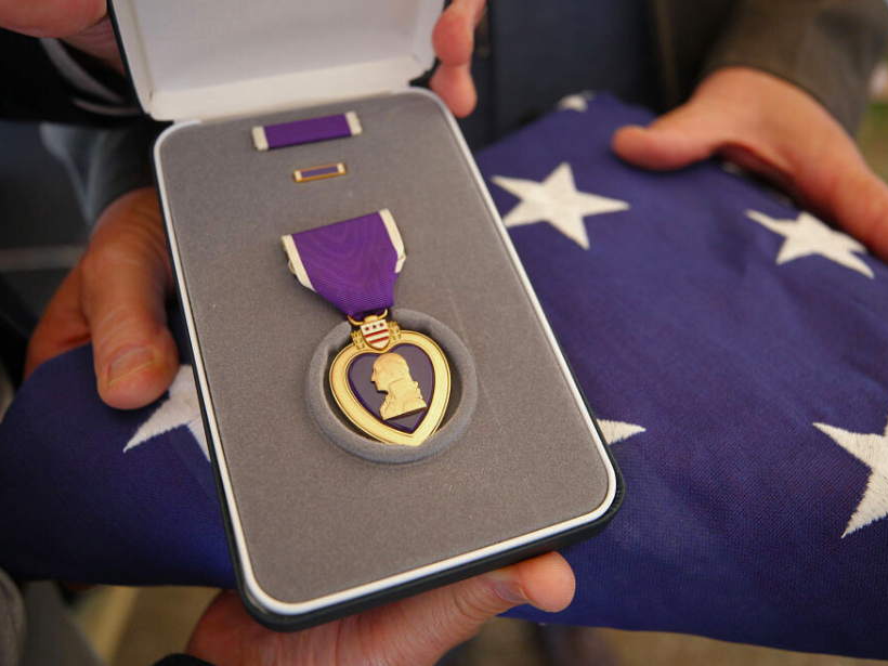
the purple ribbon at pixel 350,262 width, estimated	33 millimeters.
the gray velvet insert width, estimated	92 millimeters.
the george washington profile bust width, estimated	11 millimeters.
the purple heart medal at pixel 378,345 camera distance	254 millimeters.
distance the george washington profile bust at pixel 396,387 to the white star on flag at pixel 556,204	115 millimeters.
